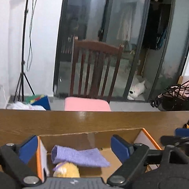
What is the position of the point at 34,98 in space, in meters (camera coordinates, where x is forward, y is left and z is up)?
(1.533, 0.658, -0.045)

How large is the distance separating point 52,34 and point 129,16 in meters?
1.128

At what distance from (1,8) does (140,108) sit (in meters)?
2.383

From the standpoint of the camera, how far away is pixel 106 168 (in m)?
0.377

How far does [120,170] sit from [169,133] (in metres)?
0.629

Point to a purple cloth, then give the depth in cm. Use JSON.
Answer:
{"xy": [81, 157], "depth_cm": 35.1}

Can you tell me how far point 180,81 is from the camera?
2452mm

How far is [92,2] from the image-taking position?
166.7 cm

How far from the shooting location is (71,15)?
1677 mm

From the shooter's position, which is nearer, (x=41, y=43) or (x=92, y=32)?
(x=41, y=43)

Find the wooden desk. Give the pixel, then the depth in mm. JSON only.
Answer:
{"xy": [6, 119], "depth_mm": 458}

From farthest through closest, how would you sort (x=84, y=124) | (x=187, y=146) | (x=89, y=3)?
(x=89, y=3), (x=84, y=124), (x=187, y=146)

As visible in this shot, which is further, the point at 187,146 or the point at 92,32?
the point at 92,32

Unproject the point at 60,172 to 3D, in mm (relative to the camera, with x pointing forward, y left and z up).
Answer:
(280, 69, -167)

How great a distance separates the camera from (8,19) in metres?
1.319

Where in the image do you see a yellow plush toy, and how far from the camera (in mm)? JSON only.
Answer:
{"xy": [67, 169], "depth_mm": 291}

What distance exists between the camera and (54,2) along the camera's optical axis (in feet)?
4.692

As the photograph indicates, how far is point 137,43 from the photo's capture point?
6.817ft

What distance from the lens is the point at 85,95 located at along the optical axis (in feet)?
4.512

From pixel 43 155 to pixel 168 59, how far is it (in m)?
2.630
